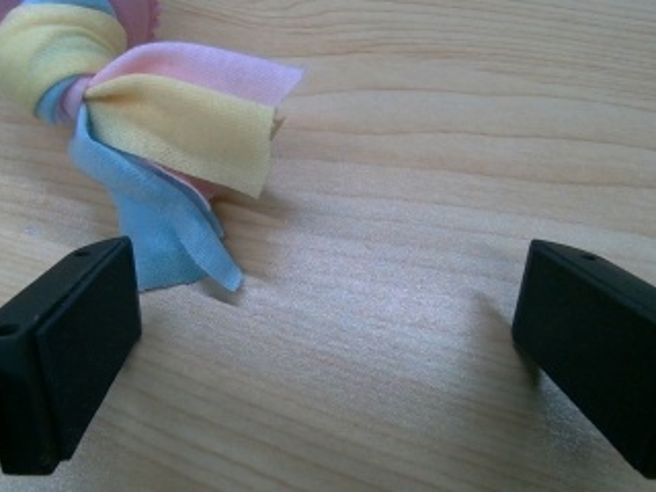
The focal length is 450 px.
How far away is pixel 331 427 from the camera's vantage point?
0.090 m

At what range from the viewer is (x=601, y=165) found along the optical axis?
126 mm

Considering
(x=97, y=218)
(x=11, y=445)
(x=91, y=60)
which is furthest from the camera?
(x=97, y=218)

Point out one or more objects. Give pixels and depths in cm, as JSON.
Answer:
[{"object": "pink ball toy", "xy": [167, 124], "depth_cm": 8.4}]

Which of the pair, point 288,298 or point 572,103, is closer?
point 288,298

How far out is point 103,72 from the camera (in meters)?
0.081

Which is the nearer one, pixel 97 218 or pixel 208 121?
pixel 208 121

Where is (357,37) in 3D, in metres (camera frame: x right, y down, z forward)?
(0.009, -0.066, 0.142)

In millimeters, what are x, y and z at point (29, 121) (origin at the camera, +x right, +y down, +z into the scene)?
(-84, -35, 118)

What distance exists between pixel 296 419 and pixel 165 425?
27 mm

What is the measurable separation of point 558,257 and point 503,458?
41mm

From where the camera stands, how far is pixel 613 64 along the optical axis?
0.472 ft

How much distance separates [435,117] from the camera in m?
0.129

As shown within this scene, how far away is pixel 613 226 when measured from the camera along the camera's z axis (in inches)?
4.61

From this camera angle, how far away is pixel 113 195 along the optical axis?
95 millimetres

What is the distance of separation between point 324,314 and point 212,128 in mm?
47

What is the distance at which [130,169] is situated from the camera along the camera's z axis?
0.284 ft

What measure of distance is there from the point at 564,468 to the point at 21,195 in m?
0.139
